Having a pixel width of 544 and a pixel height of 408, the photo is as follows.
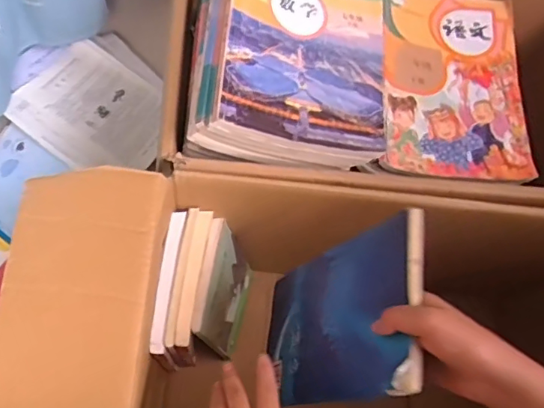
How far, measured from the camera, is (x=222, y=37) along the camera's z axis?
0.558m

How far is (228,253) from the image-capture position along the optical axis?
0.663 meters

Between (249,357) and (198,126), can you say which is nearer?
(198,126)

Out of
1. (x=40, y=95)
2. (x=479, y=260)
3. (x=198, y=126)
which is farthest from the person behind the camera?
(x=40, y=95)

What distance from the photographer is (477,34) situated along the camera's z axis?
2.380 feet

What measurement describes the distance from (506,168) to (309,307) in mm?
293

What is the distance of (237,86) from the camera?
1.775 feet

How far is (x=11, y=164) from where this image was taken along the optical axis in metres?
0.819

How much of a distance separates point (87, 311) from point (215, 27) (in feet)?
1.095

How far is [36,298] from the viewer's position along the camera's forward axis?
448 millimetres

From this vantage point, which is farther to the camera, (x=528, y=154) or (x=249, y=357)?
(x=249, y=357)

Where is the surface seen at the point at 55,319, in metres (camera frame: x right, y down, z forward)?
(-0.206, 0.109, 0.446)

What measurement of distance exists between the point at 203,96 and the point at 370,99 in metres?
0.187

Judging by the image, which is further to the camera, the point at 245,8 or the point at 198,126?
the point at 245,8

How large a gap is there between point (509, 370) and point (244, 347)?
476 millimetres

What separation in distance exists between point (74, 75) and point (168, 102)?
1.307 ft

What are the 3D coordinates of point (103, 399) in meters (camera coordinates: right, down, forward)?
(-0.154, 0.179, 0.427)

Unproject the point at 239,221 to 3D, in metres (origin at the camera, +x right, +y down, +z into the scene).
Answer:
(-0.046, 0.025, 0.669)

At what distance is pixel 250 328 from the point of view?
2.583ft

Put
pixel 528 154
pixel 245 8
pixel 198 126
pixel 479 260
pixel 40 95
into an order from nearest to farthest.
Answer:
pixel 198 126
pixel 245 8
pixel 528 154
pixel 479 260
pixel 40 95

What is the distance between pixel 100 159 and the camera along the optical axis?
33.09 inches

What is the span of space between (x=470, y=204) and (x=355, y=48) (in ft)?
0.717

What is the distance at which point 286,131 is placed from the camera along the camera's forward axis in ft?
1.805
